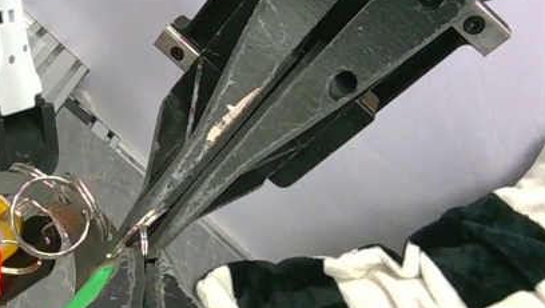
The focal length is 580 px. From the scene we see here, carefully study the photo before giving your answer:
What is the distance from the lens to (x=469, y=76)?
0.697 meters

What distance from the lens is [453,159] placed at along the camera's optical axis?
75.7 centimetres

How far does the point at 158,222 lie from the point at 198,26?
0.302ft

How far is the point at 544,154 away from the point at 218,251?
38.9 centimetres

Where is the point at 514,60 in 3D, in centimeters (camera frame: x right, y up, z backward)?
(24.9, 9.7, -68.3)

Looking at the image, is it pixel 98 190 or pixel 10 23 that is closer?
pixel 10 23

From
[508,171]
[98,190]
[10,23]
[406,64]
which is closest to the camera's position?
[406,64]

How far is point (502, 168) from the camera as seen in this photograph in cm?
75.7

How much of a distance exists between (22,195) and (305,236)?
2.311ft

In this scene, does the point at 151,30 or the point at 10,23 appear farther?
the point at 151,30

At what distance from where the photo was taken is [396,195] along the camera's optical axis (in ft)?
2.607

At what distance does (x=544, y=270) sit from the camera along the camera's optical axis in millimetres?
632

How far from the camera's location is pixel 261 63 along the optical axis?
173mm

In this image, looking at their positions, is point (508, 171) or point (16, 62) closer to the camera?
point (16, 62)

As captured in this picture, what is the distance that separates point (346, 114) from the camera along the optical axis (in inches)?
8.29

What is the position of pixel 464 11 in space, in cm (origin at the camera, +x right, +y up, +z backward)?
(5.1, 3.8, -17.4)

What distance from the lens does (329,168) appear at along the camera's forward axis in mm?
784

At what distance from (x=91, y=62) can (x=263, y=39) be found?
1.960ft

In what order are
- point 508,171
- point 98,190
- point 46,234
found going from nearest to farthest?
point 46,234 → point 98,190 → point 508,171

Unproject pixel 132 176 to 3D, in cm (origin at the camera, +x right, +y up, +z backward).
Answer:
(-17.2, -2.7, -69.4)

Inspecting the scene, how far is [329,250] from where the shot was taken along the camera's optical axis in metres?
0.861

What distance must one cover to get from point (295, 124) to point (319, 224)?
0.673 metres

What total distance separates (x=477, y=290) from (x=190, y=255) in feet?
1.026
